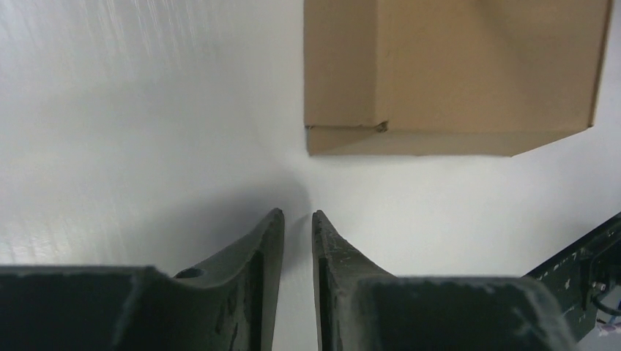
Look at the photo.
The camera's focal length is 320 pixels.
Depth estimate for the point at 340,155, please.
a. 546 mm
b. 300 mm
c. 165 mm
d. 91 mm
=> c. 165 mm
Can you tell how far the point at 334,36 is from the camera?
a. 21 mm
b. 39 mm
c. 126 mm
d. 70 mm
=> c. 126 mm
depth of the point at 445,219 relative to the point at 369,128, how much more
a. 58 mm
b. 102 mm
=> b. 102 mm
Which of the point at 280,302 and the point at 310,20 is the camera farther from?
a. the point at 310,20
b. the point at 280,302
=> b. the point at 280,302
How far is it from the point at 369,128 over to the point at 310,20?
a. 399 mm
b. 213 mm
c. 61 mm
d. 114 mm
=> c. 61 mm
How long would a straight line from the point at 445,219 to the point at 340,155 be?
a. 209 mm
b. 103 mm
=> b. 103 mm
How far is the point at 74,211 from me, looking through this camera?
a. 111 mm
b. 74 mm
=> a. 111 mm
